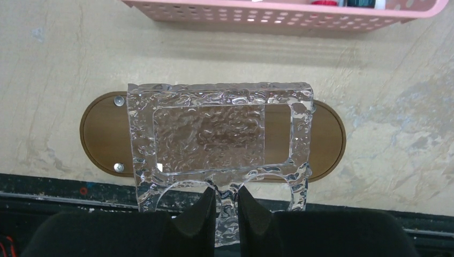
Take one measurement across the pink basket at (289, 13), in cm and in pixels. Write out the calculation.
Actual size ≈ 27.2 cm
Edge pixels: (147, 15), (432, 15)
Size in the image = 432 - 147 = 285 px
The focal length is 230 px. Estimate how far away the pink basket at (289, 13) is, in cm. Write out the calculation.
Depth = focal length × actual size / size in the image = 230 × 27.2 / 285 = 22.0 cm
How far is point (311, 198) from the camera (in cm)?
30.9
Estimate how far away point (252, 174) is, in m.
0.132
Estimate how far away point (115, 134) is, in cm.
26.8
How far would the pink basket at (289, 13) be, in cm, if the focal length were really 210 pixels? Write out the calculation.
Depth = focal length × actual size / size in the image = 210 × 27.2 / 285 = 20.0 cm
